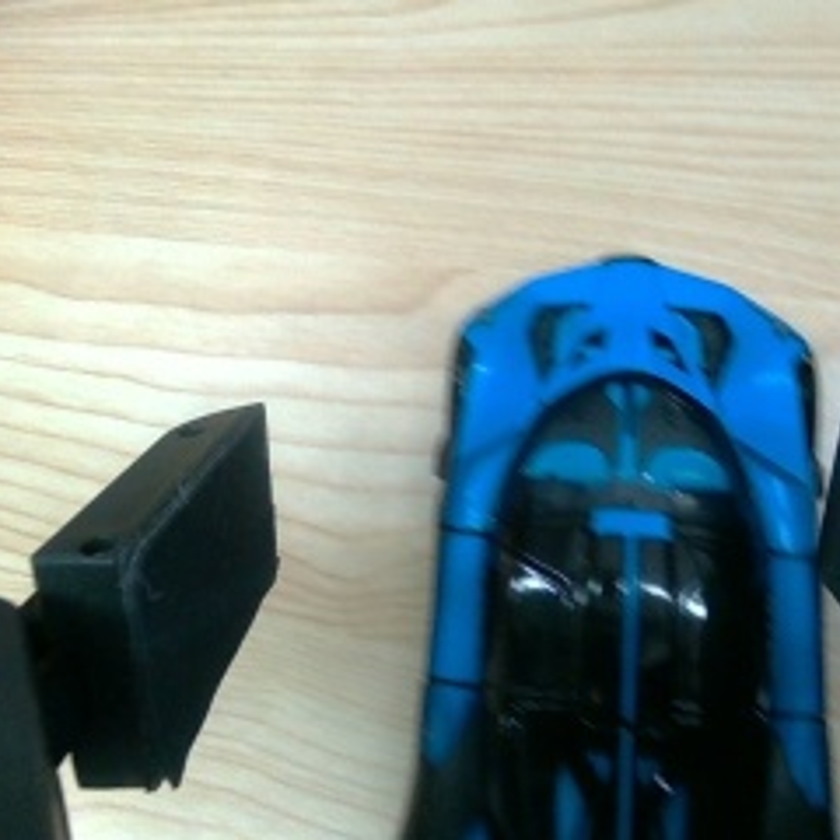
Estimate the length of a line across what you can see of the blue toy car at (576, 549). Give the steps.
True size ≈ 5.7 cm
Edges: (442, 549), (813, 549)
Apparent size = 813 - 442 = 371 px
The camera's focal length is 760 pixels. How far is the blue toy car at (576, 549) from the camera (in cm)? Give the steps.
Depth = focal length · true size / apparent size = 760 · 5.7 / 371 = 11.7 cm
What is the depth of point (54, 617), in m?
0.07
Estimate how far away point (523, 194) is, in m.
0.18
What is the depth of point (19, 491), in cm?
16.8
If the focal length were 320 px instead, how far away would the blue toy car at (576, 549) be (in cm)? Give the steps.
Depth = focal length · true size / apparent size = 320 · 5.7 / 371 = 4.9 cm
